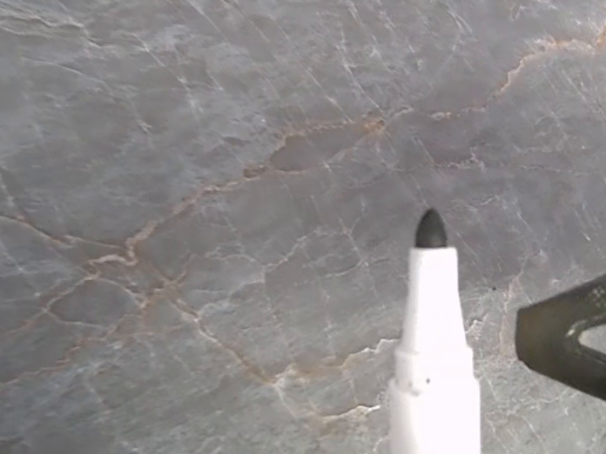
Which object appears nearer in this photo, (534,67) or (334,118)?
(334,118)

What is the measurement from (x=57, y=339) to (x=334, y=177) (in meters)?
0.121

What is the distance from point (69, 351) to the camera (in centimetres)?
20.2

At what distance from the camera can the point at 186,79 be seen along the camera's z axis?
0.848 ft

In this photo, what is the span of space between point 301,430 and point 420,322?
0.143 m

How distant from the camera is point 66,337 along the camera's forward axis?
204mm

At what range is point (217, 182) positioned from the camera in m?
0.244

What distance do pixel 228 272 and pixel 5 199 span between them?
0.239ft

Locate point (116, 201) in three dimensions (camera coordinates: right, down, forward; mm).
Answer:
(-63, -7, 228)

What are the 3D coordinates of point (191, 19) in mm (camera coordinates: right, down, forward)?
(-43, -81, 272)

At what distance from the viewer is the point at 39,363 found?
0.198 m

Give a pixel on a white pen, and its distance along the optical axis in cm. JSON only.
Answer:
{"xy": [436, 417], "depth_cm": 8.0}

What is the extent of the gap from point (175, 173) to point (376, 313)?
0.093m

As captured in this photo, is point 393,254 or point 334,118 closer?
point 393,254

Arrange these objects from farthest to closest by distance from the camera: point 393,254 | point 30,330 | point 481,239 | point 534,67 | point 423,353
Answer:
point 534,67 > point 481,239 > point 393,254 > point 30,330 > point 423,353

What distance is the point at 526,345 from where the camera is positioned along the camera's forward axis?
0.459 ft

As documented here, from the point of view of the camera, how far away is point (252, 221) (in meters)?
0.242

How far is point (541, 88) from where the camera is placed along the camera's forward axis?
339 millimetres
